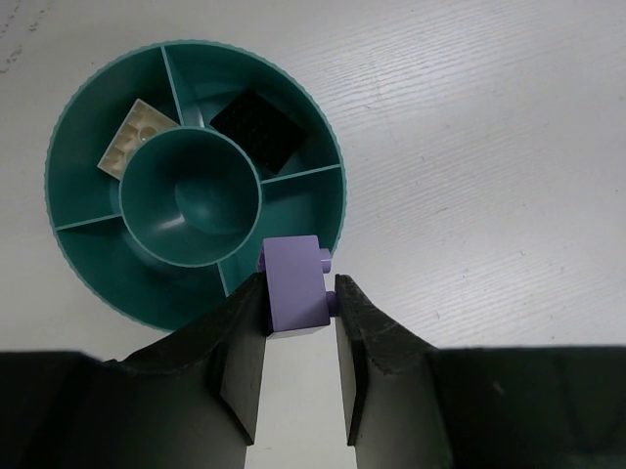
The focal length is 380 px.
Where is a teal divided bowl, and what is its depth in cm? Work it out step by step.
Position in the image: (161, 241)
Edge pixels: (57, 238), (318, 107)
Apparent size = sqrt((318 - 57)^2 + (238 - 107)^2) = 292 px
Actual size: about 14.6 cm
Distance from the camera = focal length * actual size / apparent size = 380 * 14.6 / 292 = 19.0 cm
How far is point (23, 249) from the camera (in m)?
0.275
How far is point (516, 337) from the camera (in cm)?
33.1
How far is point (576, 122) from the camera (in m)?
0.307
